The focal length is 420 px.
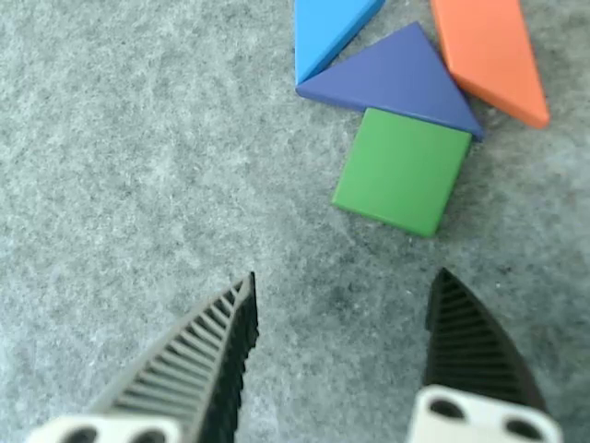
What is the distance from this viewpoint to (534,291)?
4.74 inches

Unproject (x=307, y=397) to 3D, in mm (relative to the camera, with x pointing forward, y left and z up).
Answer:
(130, -7, -56)

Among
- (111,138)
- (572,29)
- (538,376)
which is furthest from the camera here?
(111,138)

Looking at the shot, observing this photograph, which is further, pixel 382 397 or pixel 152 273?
pixel 152 273

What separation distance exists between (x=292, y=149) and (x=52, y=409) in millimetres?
129

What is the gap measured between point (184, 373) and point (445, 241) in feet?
0.28

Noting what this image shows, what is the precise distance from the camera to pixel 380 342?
0.418 feet

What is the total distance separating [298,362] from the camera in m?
0.13

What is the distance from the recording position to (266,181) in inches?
5.80

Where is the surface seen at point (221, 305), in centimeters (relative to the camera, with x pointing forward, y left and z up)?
(10.9, 1.6, -2.3)

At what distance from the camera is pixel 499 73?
0.389ft

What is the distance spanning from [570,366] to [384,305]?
0.171 ft

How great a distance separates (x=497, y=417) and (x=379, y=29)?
0.13 m

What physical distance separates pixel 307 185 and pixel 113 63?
0.10 metres

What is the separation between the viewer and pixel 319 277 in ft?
0.44

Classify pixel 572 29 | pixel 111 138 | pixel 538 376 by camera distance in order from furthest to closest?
pixel 111 138 → pixel 572 29 → pixel 538 376

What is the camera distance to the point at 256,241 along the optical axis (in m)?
0.14

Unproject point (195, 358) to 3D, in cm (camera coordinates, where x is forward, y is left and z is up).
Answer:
(9.0, 1.9, -3.0)

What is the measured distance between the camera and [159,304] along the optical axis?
150 millimetres

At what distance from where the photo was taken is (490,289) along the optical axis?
123 mm

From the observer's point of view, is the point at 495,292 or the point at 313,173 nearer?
the point at 495,292

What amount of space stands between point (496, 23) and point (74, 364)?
178 millimetres

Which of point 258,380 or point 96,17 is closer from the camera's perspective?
point 258,380
